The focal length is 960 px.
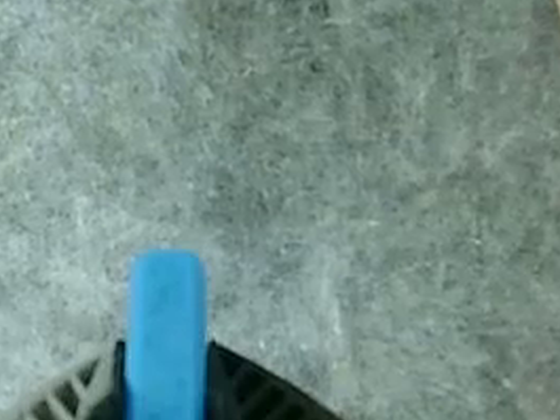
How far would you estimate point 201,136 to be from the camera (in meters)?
0.16

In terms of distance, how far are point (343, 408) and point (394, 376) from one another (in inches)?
0.42

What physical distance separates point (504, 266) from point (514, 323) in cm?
1.0

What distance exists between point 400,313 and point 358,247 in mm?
14

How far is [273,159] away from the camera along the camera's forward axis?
0.16 metres

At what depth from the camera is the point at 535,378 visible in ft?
0.56

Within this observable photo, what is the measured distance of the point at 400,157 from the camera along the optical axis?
0.16 metres

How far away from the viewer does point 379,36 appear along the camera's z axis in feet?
0.53

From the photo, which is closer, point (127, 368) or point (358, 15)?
point (127, 368)

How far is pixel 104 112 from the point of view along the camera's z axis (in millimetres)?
161

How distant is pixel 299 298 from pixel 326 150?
26 mm

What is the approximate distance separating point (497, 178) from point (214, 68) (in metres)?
0.05

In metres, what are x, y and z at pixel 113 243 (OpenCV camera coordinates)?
(-0.029, 0.006, 0.164)

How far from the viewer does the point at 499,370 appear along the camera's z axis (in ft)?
0.56

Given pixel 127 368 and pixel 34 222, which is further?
pixel 34 222

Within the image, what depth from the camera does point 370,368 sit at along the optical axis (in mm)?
169

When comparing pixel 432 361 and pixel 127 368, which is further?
pixel 432 361

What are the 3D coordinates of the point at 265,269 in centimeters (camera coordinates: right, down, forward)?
(-0.3, 1.0, 16.6)

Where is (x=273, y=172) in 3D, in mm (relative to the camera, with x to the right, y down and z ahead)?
(-1, -6, 163)

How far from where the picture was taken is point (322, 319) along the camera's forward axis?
16.7 centimetres
